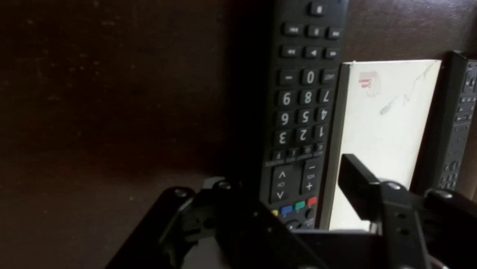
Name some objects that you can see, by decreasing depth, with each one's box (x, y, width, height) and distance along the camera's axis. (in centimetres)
- black remote control: [411, 52, 66, 142], 27.5 cm
- white book: [320, 60, 121, 170], 21.6 cm
- black remote control: [259, 0, 89, 229], 13.5 cm

